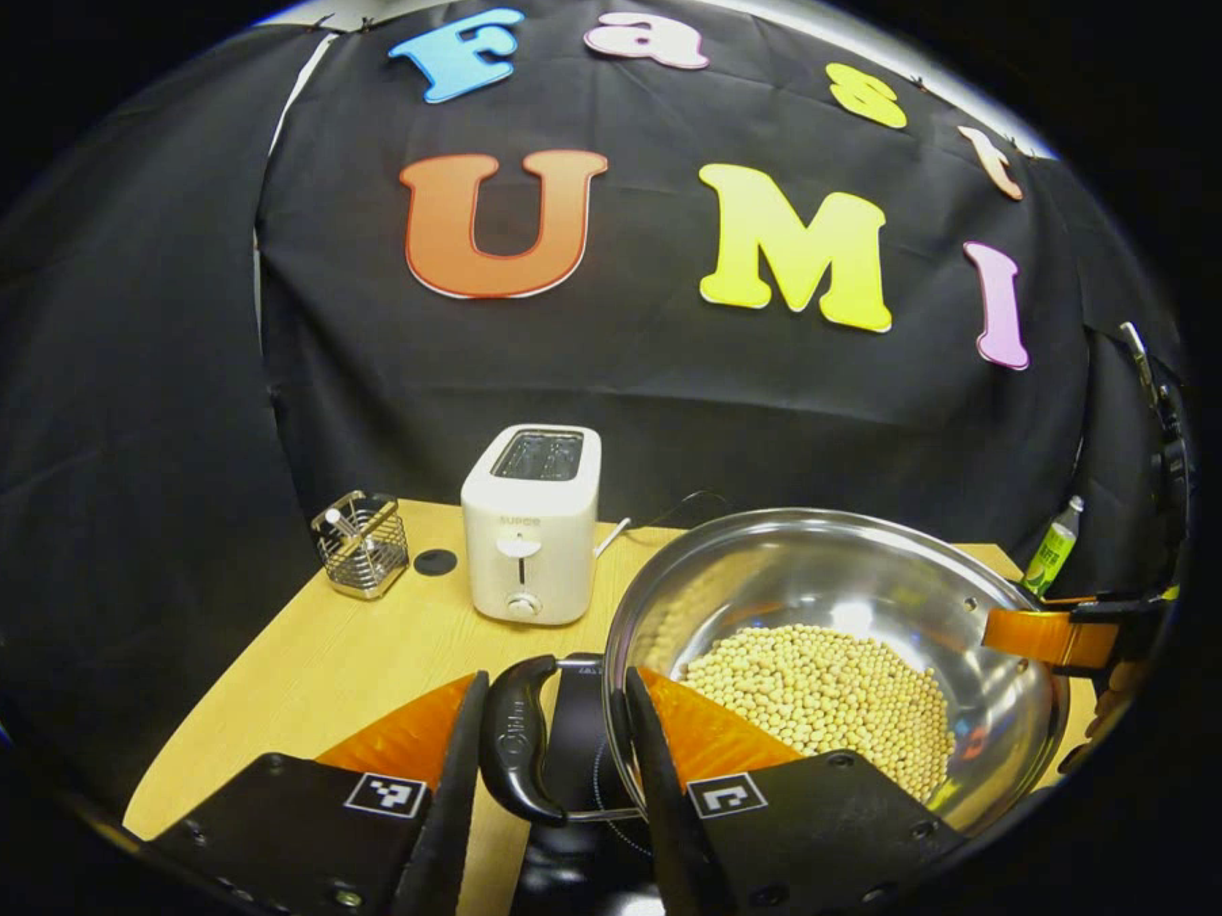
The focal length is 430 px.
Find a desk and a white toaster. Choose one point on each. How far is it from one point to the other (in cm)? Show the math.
Desk: pixel (343, 661), depth ≈ 32.1 cm
White toaster: pixel (529, 522), depth ≈ 34.6 cm
Gap across the image ≈ 22.3 cm
Depth gap = 34.6 - 32.1 = 2.5 cm
Total distance = sqrt(gap across the image^2 + depth gap^2) = sqrt(22.3^2 + 2.5^2) = 22.4 cm
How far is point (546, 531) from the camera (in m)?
0.35
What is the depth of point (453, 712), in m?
0.11
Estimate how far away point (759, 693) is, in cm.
19.4
